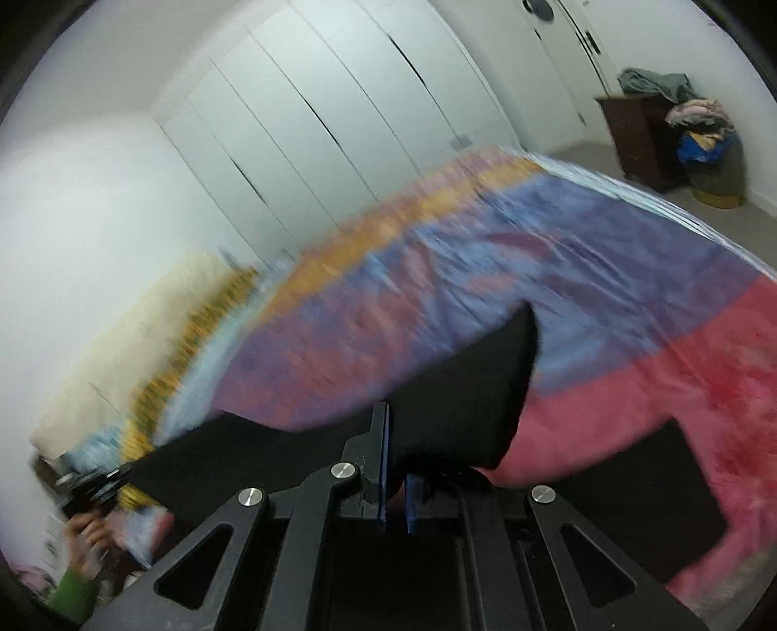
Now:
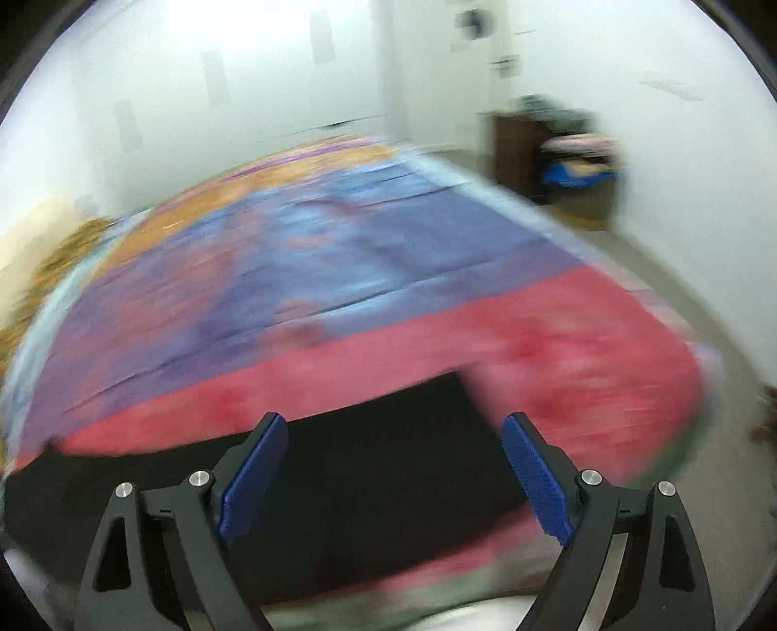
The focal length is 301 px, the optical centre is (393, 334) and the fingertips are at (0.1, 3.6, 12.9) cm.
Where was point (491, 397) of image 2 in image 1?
[699, 446]
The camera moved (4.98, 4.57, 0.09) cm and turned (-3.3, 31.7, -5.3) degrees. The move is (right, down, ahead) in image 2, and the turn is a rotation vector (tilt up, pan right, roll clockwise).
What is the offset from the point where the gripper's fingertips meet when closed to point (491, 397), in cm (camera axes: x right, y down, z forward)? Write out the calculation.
In image 1: (699, 446)
Lens distortion: too large to triangulate
Estimated depth ≈ 23.4 cm
Right of the camera ≈ 8.1 cm
Down from the camera ≈ 5.2 cm
From the fingertips = (right, down, depth) − fingertips = (8.1, 5.2, 23.4) − (0.1, 3.6, 12.9) = (8.0, 1.6, 10.5) cm
Between the fingers? no
